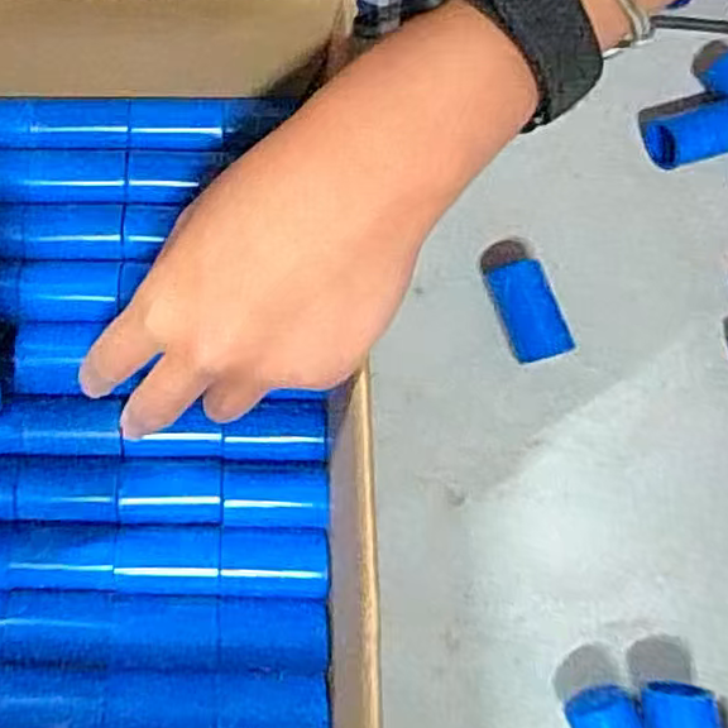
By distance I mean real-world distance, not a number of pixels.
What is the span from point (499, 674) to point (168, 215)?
0.783 ft

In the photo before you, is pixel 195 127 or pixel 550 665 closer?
pixel 195 127

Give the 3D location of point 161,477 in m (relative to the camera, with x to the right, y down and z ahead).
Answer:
(-0.089, 0.047, 0.353)

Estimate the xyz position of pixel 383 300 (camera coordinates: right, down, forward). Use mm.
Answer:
(4, -22, 261)

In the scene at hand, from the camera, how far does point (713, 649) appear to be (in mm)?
409

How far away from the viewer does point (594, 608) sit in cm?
40.4

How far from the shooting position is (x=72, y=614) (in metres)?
0.340

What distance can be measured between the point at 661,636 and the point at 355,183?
26.2 cm

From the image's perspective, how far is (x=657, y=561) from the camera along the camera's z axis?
41.2 centimetres

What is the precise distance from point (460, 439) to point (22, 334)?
0.205 m

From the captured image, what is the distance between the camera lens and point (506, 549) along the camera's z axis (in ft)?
1.316

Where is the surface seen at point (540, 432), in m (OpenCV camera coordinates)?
(0.075, 0.026, 0.412)

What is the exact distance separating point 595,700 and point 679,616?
57mm

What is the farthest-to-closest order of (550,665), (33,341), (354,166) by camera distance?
(550,665)
(33,341)
(354,166)

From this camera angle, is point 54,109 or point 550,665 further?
point 550,665

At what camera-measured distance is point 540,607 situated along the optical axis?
400 mm

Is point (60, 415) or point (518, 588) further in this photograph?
point (518, 588)

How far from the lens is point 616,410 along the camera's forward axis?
419mm

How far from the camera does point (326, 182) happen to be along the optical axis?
24.0cm

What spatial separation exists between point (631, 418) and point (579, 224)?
94 millimetres

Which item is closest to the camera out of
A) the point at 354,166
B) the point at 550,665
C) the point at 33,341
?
the point at 354,166

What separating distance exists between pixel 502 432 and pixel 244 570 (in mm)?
137

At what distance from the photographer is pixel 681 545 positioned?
41.6 cm
